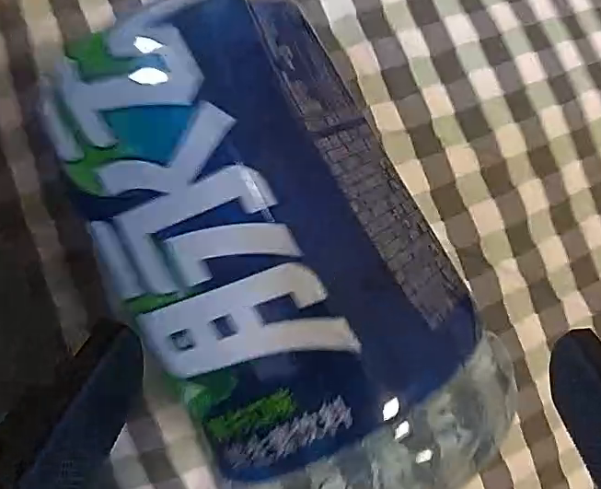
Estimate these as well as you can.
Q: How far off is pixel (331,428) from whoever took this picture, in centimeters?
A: Approx. 9.3 centimeters.
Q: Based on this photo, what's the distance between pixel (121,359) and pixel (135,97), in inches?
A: Approx. 1.9 inches.
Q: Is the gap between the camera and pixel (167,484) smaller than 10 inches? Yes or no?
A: Yes.
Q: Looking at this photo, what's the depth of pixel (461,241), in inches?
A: Approx. 6.5 inches.
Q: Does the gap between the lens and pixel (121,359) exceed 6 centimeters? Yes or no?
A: Yes.
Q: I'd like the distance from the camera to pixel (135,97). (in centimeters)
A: Approx. 9.6 centimeters.
